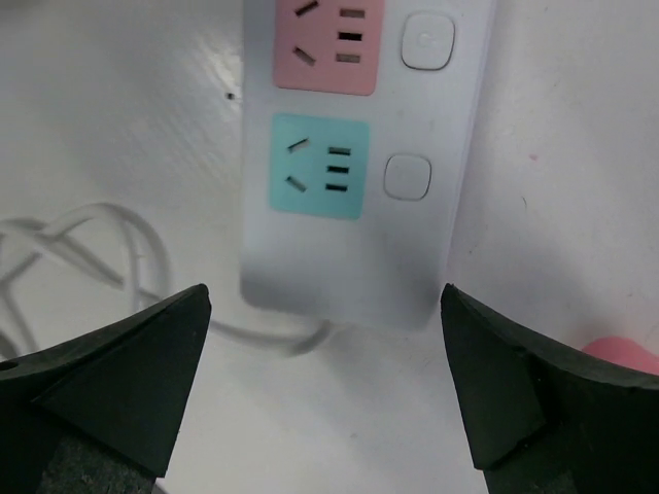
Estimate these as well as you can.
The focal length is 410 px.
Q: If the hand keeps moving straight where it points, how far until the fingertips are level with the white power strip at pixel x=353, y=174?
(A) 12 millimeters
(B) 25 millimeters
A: B
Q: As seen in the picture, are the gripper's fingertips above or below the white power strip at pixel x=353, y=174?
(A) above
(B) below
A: B
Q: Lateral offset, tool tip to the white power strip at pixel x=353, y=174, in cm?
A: 1.1 centimeters to the right.
